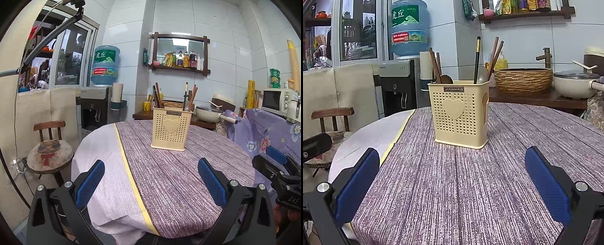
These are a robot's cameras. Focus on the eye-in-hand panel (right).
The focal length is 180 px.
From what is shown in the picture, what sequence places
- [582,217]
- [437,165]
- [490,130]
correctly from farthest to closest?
[490,130]
[437,165]
[582,217]

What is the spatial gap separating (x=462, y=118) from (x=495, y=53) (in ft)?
0.582

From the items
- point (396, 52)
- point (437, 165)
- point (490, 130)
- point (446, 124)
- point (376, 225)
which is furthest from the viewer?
point (396, 52)

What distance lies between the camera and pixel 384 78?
1139mm

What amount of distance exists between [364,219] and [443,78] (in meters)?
0.370

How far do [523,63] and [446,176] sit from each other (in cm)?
121.1

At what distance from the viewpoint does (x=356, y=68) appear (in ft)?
3.394

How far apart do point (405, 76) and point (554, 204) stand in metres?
1.051

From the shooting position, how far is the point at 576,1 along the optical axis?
0.865 m

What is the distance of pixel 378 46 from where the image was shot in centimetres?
117.2

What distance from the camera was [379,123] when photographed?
25.32 inches

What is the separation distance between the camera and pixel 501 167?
1.127ft

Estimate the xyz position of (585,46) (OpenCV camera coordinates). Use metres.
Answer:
(0.948, -0.501, 0.957)

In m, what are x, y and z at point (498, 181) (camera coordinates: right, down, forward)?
(0.078, 0.106, 0.301)

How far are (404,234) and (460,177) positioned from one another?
0.505 ft

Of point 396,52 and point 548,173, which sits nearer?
point 548,173

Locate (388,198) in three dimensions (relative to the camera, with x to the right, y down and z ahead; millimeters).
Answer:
(-105, 128, 267)

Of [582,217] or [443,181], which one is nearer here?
[582,217]

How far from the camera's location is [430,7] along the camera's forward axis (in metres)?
1.104

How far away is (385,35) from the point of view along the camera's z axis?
119.6 cm

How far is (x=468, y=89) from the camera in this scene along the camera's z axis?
38.8 cm

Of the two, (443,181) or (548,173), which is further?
(443,181)

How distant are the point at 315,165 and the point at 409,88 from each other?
69.1 centimetres
